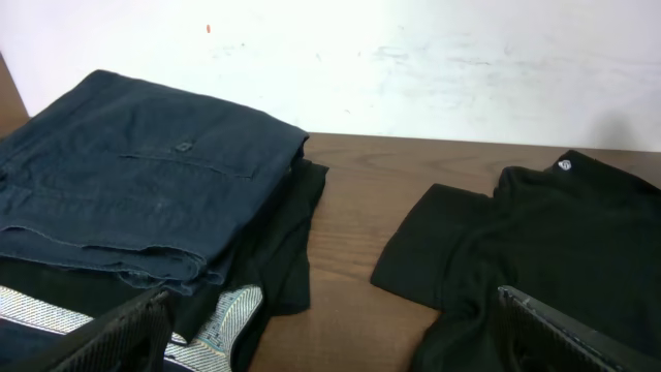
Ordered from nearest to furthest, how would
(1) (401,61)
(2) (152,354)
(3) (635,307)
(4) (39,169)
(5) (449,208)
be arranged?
1. (2) (152,354)
2. (4) (39,169)
3. (3) (635,307)
4. (5) (449,208)
5. (1) (401,61)

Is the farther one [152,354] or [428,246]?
[428,246]

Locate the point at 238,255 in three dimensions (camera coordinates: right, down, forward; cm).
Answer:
(-7.2, 5.3, 25.6)

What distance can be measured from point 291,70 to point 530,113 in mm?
412

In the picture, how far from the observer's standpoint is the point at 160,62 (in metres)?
0.549

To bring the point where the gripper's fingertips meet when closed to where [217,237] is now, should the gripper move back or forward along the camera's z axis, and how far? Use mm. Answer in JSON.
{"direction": "forward", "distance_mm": 135}

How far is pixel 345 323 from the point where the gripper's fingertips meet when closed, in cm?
20.1

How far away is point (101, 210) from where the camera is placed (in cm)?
23.7

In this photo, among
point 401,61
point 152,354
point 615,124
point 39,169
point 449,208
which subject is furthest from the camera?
point 615,124

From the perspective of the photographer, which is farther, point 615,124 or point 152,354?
point 615,124

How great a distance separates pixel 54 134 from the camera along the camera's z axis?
281mm

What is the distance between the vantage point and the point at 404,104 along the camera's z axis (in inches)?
22.45

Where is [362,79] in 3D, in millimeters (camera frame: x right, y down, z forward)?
(48, -176, 549)

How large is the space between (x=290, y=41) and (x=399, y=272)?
0.389 meters

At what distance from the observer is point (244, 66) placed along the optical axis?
546 mm

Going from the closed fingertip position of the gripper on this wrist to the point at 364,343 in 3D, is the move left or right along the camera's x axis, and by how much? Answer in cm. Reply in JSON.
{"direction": "right", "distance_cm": 2.6}

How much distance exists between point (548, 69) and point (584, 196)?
21.9 centimetres

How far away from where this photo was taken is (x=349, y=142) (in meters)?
0.577

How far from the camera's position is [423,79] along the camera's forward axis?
21.53 inches

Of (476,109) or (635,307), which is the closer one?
(635,307)

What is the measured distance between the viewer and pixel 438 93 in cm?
55.8

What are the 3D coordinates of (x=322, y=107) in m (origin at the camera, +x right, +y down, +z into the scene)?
(-0.017, -0.136, 0.578)

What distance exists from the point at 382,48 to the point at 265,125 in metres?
0.288

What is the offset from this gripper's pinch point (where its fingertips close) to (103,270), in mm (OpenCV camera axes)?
(-149, 21, 122)

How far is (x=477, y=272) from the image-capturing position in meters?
0.332

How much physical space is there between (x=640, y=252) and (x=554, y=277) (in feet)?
0.412

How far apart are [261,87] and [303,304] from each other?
39.5 centimetres
